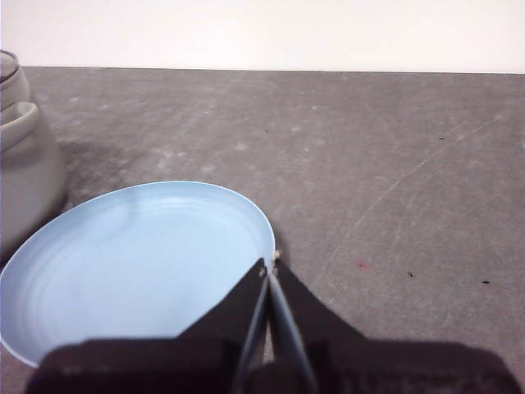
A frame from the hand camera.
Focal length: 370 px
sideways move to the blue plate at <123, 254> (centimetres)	left 12
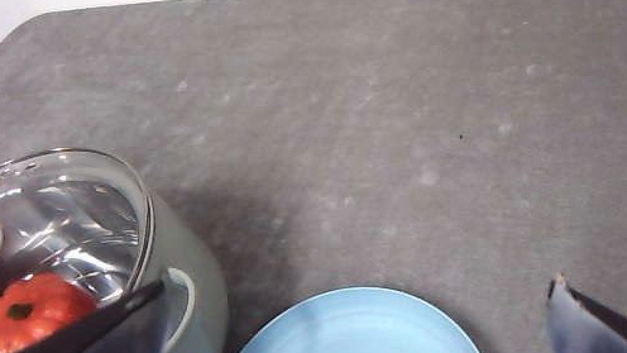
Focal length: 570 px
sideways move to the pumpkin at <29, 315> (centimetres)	left 22
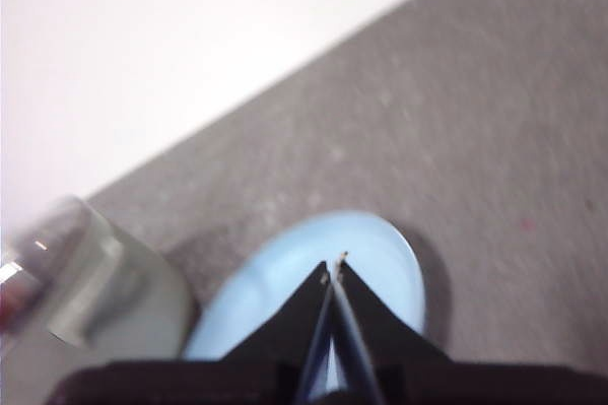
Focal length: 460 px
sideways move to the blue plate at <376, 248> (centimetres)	right 3
